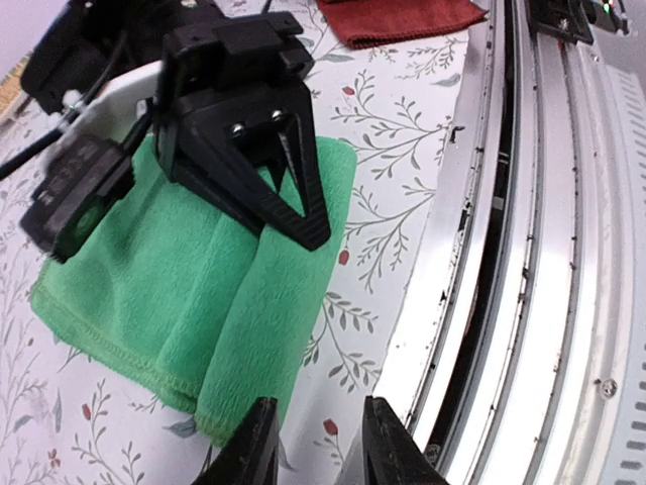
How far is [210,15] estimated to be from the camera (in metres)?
0.145

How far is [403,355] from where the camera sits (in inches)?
6.17

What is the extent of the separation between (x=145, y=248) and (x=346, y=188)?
12.1 cm

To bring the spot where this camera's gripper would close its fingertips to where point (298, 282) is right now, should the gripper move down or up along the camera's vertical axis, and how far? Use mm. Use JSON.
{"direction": "up", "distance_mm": 33}

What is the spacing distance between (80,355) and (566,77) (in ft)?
1.378

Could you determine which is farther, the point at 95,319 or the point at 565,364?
the point at 95,319

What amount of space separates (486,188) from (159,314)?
207 millimetres

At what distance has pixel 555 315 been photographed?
0.148m

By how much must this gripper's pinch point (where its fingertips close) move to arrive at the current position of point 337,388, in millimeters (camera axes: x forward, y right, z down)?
(60, 8, 20)

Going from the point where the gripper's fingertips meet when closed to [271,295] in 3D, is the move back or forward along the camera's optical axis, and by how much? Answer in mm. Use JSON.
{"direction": "forward", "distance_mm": 45}

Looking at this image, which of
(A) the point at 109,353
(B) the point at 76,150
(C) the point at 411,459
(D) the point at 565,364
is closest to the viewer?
(C) the point at 411,459

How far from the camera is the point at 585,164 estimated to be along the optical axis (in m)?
0.178

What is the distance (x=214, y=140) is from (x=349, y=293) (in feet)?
0.322

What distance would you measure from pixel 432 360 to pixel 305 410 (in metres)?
0.069

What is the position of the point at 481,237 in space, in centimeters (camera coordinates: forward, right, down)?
(18.8, 9.6, 0.0)

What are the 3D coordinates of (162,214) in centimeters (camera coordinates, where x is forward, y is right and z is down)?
(19.3, -9.5, -1.4)

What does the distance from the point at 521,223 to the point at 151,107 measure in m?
0.204

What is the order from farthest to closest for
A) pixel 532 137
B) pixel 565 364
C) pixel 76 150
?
pixel 532 137, pixel 565 364, pixel 76 150

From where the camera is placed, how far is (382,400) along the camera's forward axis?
0.087m

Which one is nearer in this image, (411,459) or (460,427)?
(411,459)

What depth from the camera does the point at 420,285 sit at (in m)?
0.173

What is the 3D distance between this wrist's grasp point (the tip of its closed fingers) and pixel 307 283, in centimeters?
6.3

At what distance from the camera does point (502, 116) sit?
0.735 ft

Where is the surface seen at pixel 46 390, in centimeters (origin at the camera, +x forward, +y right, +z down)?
(17.3, -19.3, 10.8)

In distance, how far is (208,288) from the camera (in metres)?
0.155

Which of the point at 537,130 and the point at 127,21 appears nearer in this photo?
the point at 127,21

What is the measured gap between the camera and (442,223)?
186mm
